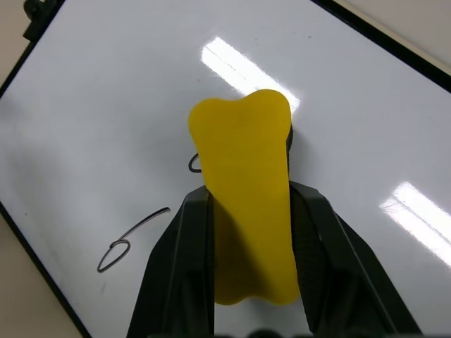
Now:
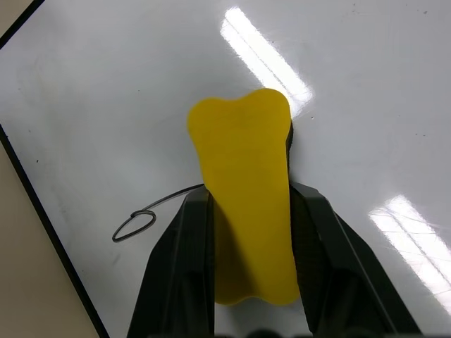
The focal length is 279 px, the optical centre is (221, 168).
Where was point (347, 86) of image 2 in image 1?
hidden
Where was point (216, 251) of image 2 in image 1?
on the gripper
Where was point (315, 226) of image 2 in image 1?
on the gripper
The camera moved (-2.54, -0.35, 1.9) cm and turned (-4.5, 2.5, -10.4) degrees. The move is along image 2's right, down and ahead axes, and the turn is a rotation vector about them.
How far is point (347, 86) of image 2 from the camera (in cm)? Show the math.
Same point in image 1: hidden, so can't triangulate
Depth by eye ≈ 10.5 cm
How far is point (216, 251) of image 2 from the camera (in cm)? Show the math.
Same point in image 1: it moves with the camera, so can't triangulate
Depth by eye ≈ 8.7 cm
